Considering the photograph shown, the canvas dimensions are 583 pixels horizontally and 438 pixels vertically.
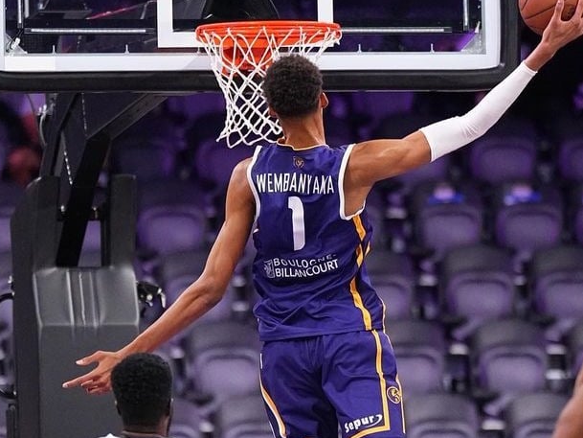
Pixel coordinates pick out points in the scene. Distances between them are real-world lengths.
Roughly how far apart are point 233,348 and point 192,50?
8.50 m

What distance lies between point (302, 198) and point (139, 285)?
332cm

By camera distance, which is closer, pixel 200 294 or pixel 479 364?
pixel 200 294

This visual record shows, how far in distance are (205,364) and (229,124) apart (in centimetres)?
909

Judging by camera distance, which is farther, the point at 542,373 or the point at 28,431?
the point at 542,373

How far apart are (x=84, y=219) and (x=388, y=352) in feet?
9.39

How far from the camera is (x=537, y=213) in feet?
81.5

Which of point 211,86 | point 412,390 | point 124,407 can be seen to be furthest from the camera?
point 412,390

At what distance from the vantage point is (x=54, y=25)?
13.9 metres

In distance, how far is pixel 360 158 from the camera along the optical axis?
12.1m

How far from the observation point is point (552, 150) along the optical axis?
26621 mm

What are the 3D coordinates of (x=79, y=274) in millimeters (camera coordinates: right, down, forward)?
(-839, 220, 14940)

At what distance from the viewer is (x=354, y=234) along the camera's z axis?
12.2 meters

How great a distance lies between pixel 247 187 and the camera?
1228cm

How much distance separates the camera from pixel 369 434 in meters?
12.1

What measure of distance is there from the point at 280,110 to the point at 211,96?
14759 millimetres

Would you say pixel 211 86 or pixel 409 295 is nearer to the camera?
pixel 211 86

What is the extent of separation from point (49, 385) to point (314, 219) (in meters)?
2.64

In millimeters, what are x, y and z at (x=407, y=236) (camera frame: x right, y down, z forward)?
(774, 115, 25165)

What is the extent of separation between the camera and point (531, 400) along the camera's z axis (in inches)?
852

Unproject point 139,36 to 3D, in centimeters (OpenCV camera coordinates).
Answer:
(-56, -67, 1397)

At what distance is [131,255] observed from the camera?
50.3ft

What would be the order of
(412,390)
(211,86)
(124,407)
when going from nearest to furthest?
(124,407), (211,86), (412,390)
